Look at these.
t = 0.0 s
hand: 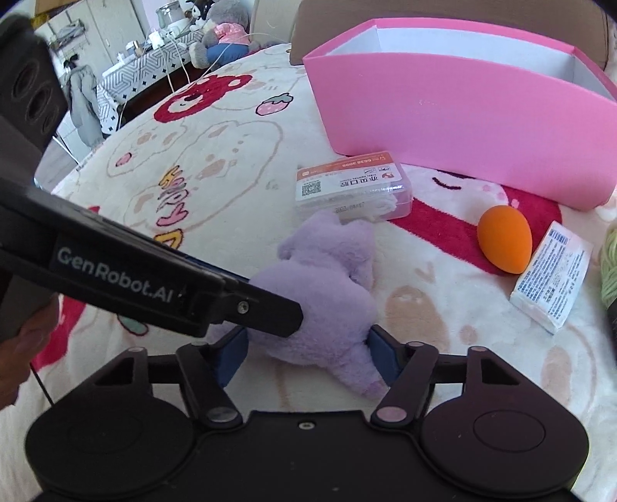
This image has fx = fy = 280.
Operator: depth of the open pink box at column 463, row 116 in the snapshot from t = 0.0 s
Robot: ~173 mm
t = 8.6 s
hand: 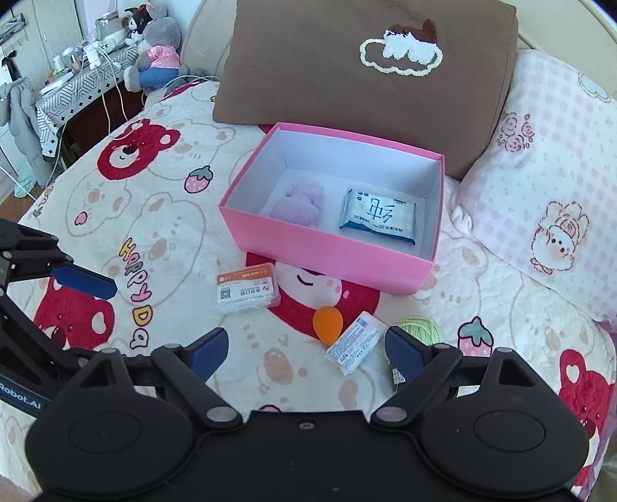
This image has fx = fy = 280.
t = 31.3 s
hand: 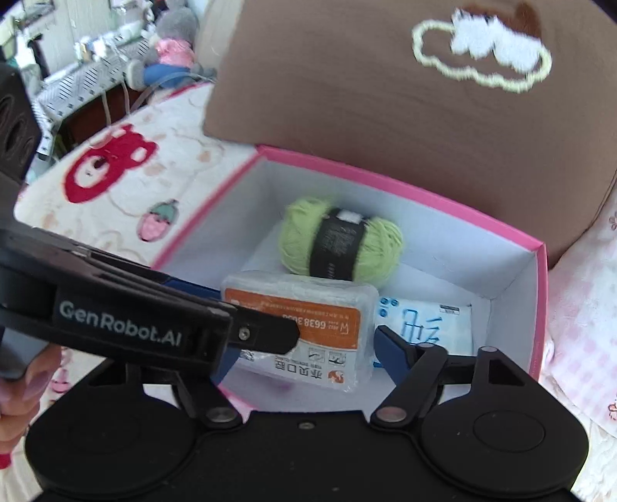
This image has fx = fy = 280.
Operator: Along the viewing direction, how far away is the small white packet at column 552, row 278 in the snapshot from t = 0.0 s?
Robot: ~129 mm
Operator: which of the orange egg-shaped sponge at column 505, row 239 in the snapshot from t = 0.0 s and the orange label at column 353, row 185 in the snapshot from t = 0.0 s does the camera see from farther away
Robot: the orange label
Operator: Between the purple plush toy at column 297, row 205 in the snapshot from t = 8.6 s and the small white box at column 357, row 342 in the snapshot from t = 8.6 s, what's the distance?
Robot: ~229 mm
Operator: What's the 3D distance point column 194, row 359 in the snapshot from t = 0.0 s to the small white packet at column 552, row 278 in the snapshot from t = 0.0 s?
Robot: ~194 mm
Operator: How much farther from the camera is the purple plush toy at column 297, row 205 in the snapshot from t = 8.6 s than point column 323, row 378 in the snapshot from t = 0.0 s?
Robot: 299 mm
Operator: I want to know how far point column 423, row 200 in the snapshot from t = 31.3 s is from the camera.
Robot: ~225 mm
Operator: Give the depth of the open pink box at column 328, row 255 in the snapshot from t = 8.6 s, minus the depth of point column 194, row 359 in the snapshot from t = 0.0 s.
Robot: 290 mm
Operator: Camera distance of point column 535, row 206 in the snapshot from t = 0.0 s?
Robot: ~181 mm
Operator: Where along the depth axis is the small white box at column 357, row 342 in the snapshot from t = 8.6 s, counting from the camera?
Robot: ~357 mm
